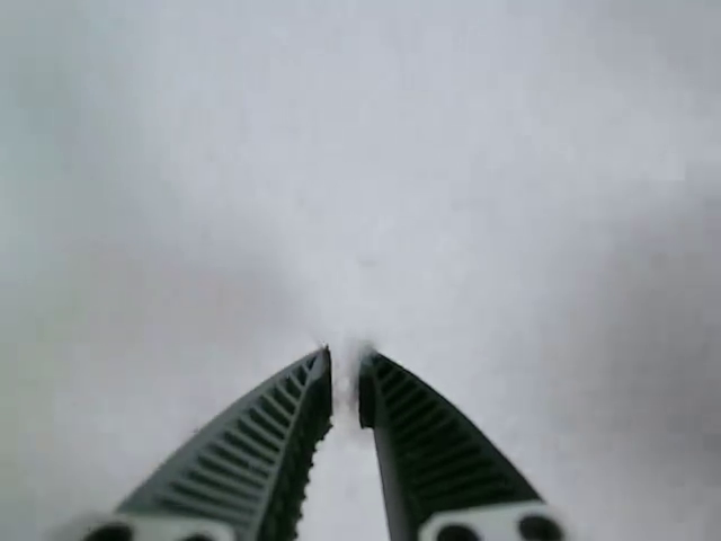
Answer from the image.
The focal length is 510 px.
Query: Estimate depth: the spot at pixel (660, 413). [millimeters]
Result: The z-distance from the camera to the spot at pixel (660, 413) is 165 millimeters.
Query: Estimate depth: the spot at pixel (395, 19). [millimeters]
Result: The z-distance from the camera to the spot at pixel (395, 19) is 173 millimeters.
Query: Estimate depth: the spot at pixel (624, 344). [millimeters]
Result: The z-distance from the camera to the spot at pixel (624, 344) is 165 millimeters.
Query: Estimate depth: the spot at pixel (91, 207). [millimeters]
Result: The z-distance from the camera to the spot at pixel (91, 207) is 175 millimeters.
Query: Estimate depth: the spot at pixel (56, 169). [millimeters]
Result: The z-distance from the camera to the spot at pixel (56, 169) is 177 millimeters.
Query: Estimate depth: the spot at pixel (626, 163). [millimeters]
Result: The z-distance from the camera to the spot at pixel (626, 163) is 167 millimeters.
